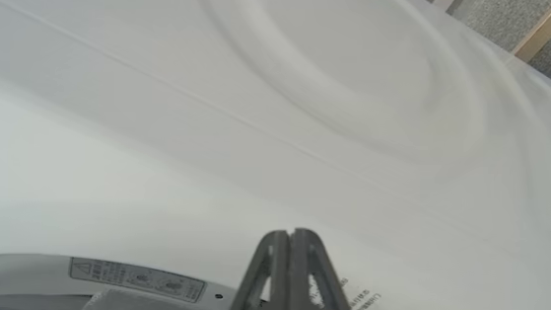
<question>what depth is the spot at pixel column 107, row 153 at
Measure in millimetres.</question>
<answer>218 mm.</answer>
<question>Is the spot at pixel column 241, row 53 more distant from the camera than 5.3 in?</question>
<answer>Yes.</answer>
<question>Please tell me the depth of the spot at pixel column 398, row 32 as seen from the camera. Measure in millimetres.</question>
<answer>460 mm.</answer>
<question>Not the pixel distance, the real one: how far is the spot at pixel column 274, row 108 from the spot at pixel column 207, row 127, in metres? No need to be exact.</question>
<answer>0.05 m.</answer>
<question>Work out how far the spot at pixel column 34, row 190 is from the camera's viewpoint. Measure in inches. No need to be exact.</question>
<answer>9 in.</answer>
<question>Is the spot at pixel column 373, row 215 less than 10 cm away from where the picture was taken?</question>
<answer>No.</answer>
